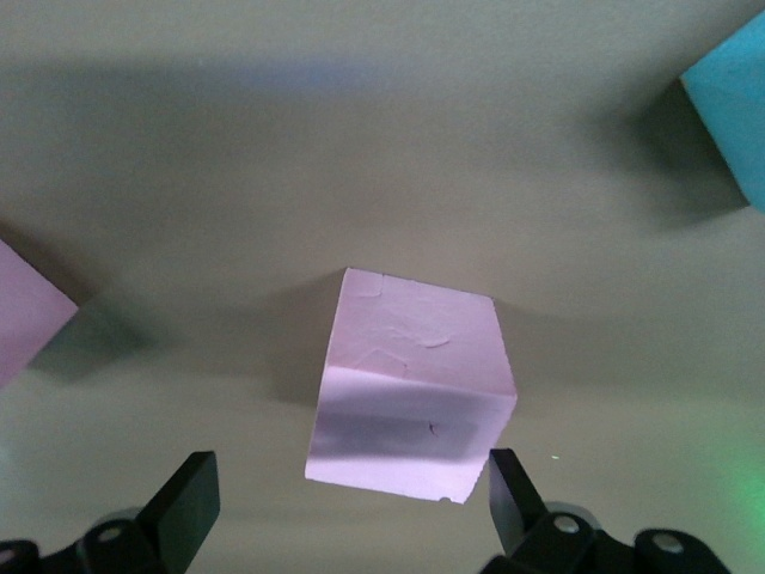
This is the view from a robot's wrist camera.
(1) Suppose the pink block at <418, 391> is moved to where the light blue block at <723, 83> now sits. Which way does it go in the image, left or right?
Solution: right
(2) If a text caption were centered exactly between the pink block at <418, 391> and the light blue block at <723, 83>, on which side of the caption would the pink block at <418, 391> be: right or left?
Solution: left
